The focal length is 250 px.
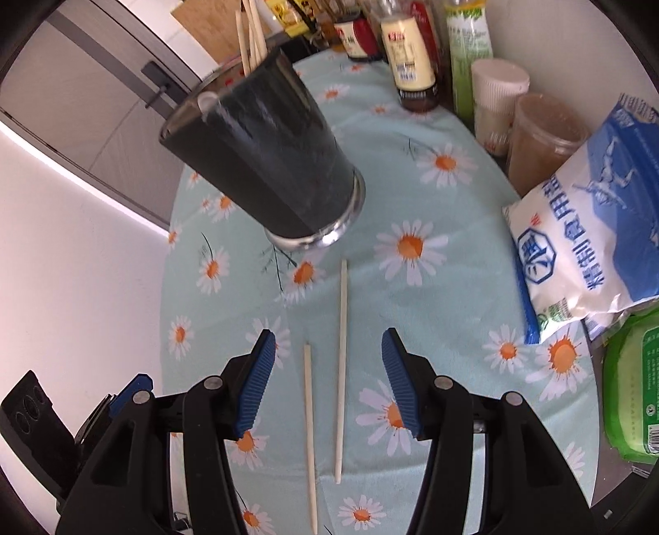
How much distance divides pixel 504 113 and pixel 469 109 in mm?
71

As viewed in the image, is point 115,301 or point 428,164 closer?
point 428,164

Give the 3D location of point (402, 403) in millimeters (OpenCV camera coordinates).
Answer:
(28, 47, 81)

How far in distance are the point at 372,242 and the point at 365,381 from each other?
11.8 cm

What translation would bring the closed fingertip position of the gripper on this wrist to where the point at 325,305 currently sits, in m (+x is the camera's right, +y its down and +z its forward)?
(-0.003, -0.008, 0.089)

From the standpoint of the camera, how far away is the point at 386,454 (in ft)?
0.505

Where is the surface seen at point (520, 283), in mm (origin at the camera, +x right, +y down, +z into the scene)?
(150, 8, 153)

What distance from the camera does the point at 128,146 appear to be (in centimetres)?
88.8

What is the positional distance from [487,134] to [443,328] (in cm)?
18.2

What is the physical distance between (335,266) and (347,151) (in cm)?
14.5

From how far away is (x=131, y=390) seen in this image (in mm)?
152

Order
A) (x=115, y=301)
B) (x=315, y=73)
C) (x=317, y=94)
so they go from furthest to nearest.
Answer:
1. (x=115, y=301)
2. (x=315, y=73)
3. (x=317, y=94)

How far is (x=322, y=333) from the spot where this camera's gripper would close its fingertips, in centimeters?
8.3

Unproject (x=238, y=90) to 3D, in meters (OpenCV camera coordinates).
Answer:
(-0.048, -0.100, 0.105)

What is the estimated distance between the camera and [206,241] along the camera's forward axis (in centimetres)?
32.5

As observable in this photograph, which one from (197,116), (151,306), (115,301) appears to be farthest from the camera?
(151,306)

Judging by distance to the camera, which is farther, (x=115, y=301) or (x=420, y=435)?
(x=115, y=301)

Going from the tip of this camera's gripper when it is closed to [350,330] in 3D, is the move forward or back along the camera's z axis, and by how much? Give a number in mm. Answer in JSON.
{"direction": "forward", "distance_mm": 73}

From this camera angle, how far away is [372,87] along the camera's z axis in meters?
0.306

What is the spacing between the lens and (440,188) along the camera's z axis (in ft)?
0.686

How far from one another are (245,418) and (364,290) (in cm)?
15.4

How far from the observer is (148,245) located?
1.380 meters

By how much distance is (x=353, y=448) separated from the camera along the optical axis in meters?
0.166

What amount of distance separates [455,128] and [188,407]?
31.4 centimetres

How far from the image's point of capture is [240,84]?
0.104m

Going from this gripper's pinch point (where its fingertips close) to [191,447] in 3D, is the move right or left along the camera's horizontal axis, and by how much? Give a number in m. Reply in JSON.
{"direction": "left", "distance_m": 0.036}

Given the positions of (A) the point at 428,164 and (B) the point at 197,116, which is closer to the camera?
(B) the point at 197,116
